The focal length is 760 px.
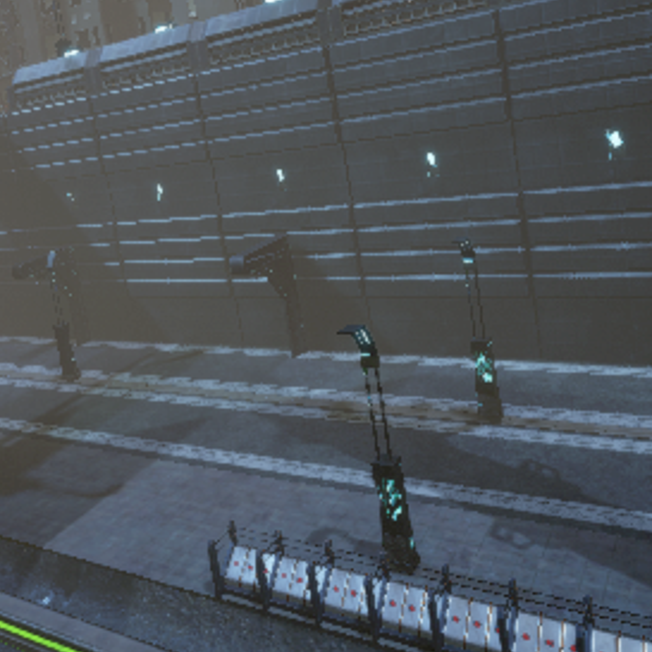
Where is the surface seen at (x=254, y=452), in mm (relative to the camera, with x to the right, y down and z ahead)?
(-2330, 3728, 24170)

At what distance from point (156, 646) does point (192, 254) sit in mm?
19013

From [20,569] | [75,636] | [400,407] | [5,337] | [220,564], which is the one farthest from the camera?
[5,337]

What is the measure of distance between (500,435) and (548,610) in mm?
7364

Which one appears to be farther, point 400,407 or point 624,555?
point 400,407

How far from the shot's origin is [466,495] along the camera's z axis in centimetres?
2083

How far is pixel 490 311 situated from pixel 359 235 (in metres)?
5.29

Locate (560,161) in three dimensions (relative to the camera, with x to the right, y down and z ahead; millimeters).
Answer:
(7308, -5454, 25905)

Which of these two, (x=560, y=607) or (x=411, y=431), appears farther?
(x=411, y=431)

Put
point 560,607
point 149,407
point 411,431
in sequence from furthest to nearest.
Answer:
point 149,407
point 411,431
point 560,607

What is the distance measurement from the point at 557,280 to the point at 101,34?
35.6 meters

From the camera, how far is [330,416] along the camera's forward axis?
85.4ft

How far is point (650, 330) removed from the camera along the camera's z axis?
26754mm

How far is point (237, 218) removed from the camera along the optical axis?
31486 mm

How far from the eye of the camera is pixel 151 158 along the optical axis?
32.3 metres

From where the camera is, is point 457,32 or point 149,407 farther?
point 149,407

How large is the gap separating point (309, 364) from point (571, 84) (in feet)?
44.8

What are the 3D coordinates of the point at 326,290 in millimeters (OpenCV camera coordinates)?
(-147, -1541, 30885)

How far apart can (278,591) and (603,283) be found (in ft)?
49.8

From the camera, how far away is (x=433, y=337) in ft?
98.2

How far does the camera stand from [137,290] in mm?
35151

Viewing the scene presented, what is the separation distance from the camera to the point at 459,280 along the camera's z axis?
28488mm

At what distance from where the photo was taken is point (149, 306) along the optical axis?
35.4 meters
